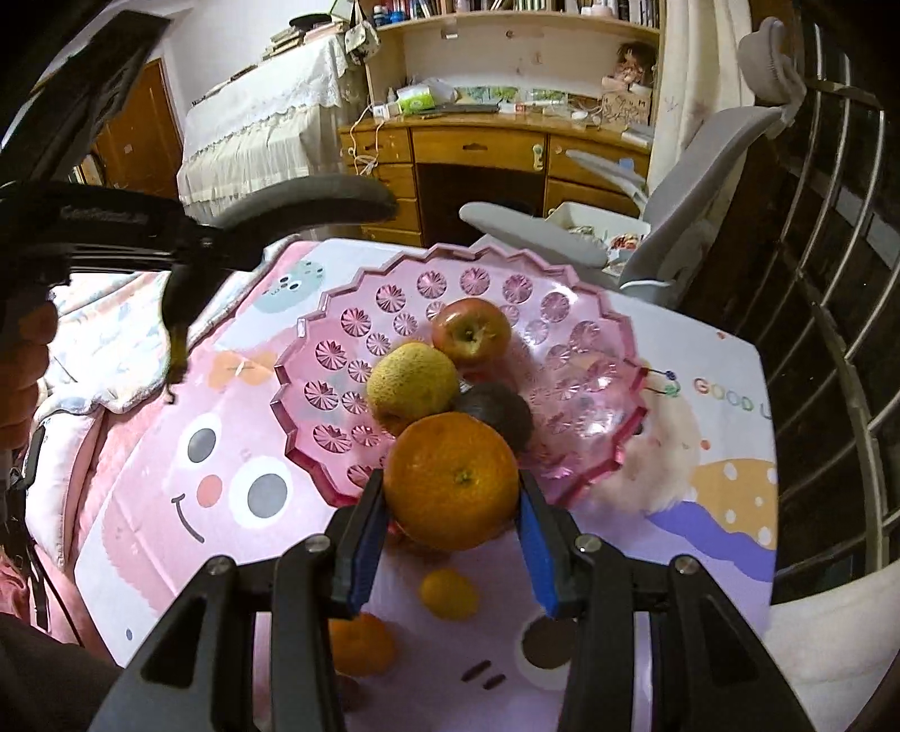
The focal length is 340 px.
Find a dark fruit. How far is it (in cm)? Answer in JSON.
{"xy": [498, 413], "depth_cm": 20.5}
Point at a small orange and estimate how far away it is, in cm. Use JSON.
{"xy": [360, 641], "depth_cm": 15.3}
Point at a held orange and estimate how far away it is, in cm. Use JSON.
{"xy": [451, 479], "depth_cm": 10.0}
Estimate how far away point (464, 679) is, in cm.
16.0
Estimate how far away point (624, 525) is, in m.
0.215
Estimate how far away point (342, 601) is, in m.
0.062
